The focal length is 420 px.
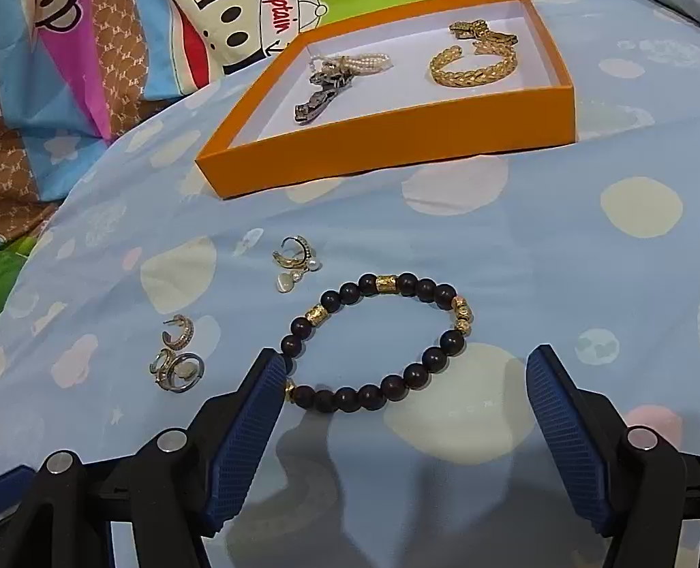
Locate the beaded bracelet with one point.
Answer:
(380, 344)

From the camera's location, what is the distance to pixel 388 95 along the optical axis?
26.0 centimetres

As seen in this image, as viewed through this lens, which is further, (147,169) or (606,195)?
(147,169)

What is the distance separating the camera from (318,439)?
5.30 inches

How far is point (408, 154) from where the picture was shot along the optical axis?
0.645 feet

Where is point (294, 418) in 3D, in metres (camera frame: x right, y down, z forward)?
(-0.020, 0.047, 0.143)

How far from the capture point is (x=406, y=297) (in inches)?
6.15

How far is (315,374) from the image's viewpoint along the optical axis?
0.496 feet

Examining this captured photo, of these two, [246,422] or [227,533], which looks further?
[227,533]

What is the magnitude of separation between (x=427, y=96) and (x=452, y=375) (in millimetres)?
186

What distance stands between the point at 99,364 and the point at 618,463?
23.9 cm

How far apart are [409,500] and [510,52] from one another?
0.27m

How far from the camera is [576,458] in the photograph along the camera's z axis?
7.4 cm

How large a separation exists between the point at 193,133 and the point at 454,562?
1.206ft

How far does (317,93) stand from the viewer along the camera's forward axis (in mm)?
281

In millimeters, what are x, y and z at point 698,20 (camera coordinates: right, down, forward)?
(264, -203, 193)

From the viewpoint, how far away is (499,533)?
9.5 cm

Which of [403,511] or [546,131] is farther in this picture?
[546,131]
